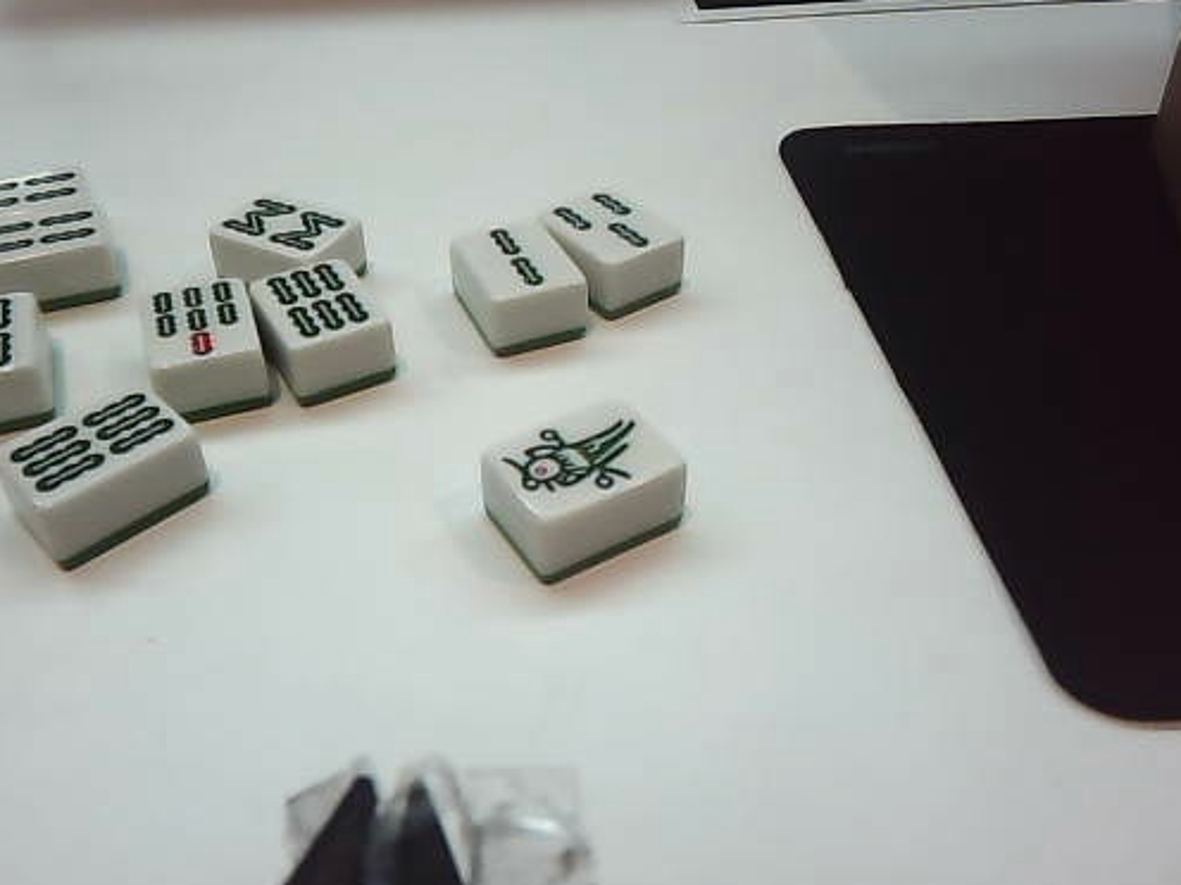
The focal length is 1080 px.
Guess how far the bird tile at column 586, row 493 is from the lens. Measure in inches. Use a full sentence. Answer: The camera sees the bird tile at column 586, row 493 at a depth of 10.2 inches.
For the bird tile at column 586, row 493, is its width over 0.9 inches? True or false? Answer: True
